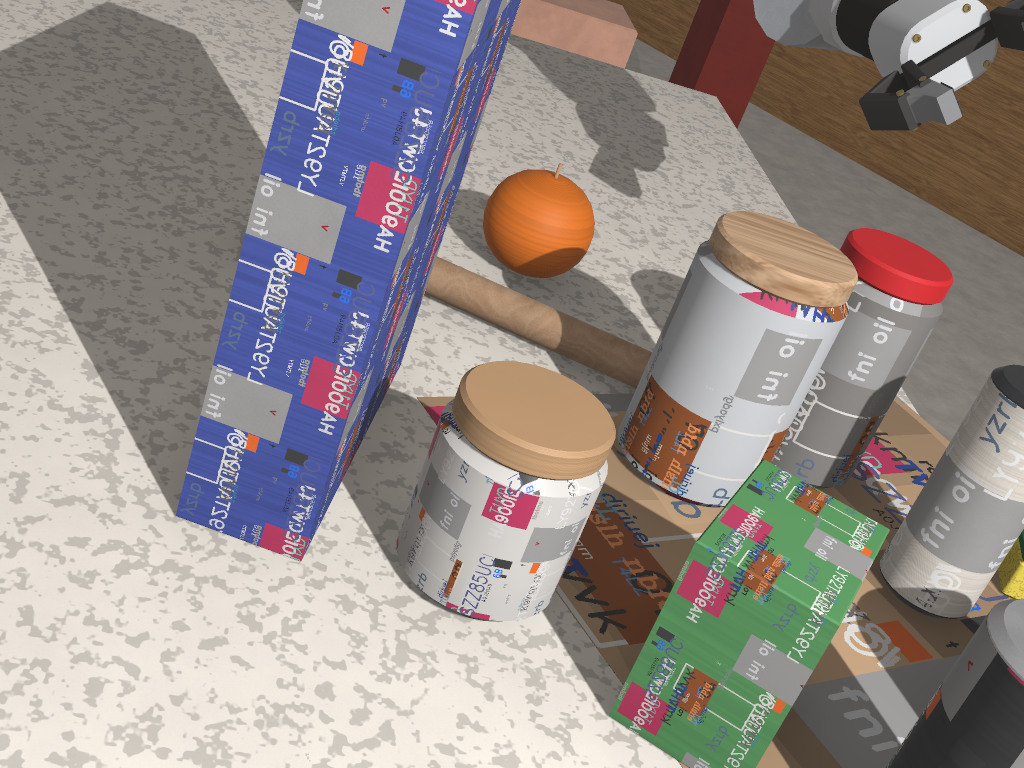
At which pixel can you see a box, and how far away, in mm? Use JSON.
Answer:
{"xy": [748, 621], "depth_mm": 501}

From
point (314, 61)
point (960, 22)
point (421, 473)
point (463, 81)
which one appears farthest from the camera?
point (960, 22)

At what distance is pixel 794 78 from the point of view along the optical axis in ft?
14.363

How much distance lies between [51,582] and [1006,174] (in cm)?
392.4

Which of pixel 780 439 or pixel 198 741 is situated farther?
pixel 780 439

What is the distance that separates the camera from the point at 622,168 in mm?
1153

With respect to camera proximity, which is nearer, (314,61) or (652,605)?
(314,61)

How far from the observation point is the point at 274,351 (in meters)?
0.520

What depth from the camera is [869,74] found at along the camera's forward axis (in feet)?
13.795

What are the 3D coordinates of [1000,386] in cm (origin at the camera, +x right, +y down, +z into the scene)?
(24.1, 0.1, 64.3)

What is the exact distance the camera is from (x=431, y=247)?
25.40 inches

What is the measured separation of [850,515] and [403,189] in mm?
236

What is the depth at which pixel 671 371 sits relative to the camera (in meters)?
0.688

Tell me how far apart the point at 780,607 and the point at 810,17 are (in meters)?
0.560

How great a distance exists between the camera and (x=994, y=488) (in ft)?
2.133

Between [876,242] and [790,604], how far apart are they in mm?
304

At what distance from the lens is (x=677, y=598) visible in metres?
0.513

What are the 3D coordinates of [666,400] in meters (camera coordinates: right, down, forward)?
(0.082, 0.009, 0.692)
